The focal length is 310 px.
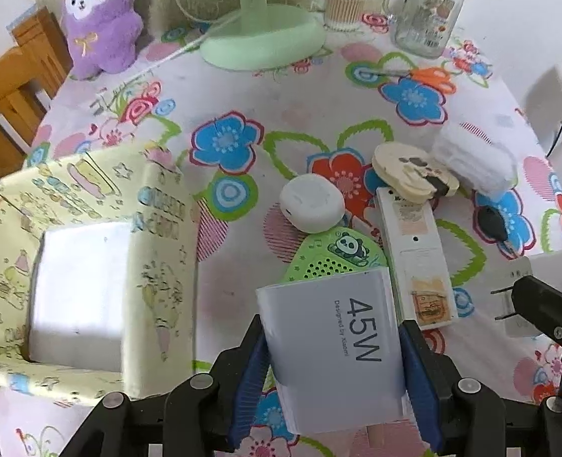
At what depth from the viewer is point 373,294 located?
0.310 feet

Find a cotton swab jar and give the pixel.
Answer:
(345,3)

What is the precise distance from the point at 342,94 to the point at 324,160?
0.10 m

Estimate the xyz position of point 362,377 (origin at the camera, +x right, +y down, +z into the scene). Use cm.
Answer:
(2.5, 4.8, 9.0)

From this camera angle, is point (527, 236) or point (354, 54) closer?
point (527, 236)

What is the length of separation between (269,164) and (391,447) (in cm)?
26.0

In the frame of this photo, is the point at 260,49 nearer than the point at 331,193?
No

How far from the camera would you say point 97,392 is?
11.8cm

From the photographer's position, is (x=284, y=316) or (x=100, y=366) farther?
(x=100, y=366)

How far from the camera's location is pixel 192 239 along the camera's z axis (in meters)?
0.23

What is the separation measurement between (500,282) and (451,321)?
9.0cm

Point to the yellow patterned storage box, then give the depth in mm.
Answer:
(78, 265), 244 mm

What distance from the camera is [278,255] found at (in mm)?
245

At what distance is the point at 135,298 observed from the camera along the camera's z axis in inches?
5.53

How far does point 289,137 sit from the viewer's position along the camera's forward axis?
0.29m

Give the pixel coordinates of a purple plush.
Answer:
[101, 13]

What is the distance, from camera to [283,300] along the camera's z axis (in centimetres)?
9.8

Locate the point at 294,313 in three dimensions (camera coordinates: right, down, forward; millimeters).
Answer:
(4, 27, 97)

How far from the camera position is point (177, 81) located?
34.9 cm

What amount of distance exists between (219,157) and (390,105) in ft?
0.63
